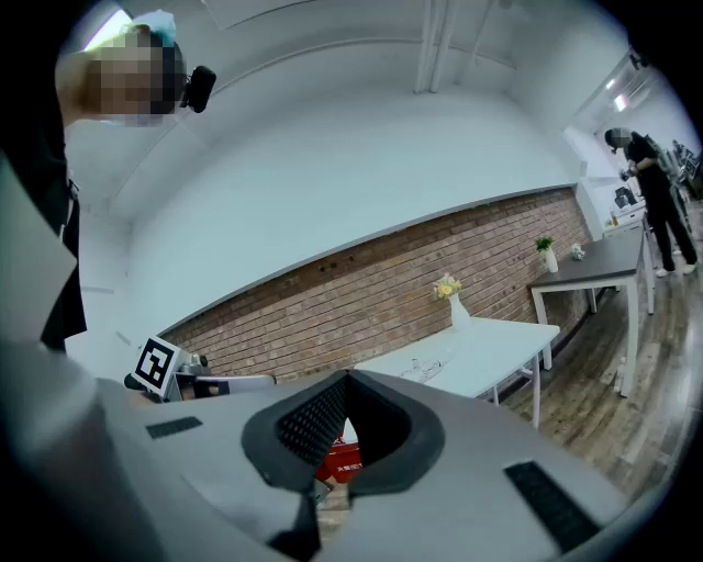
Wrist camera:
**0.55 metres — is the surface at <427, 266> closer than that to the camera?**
No.

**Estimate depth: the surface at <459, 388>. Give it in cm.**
Close to 38.6 centimetres.

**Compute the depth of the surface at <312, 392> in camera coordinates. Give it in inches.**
Close to 3.0 inches.

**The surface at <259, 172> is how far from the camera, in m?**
Roughly 0.942 metres.

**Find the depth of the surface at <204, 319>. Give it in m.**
Depth: 1.048 metres.

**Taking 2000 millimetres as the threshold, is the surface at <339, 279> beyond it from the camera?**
No.

